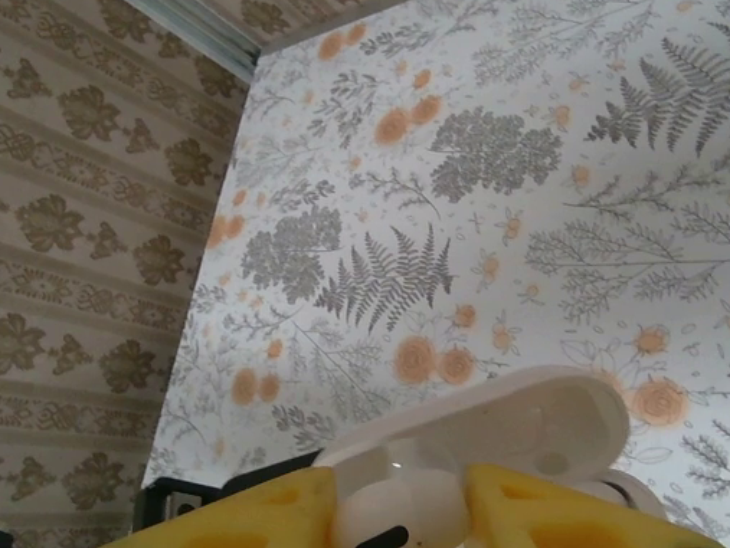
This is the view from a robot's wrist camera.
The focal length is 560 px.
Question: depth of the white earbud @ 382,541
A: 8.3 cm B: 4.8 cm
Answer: A

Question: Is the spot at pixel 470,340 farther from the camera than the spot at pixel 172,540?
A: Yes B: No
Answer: A

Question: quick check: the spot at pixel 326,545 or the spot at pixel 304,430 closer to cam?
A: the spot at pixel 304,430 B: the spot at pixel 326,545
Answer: B

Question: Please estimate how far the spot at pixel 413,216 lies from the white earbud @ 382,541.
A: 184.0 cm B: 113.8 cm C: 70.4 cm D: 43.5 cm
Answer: D

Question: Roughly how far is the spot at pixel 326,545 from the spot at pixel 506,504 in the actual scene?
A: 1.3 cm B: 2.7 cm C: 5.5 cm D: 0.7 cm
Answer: B

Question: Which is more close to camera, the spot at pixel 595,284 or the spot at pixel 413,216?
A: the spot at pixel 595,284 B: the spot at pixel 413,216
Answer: A

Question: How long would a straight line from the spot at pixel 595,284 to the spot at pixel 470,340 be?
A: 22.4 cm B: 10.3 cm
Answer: B

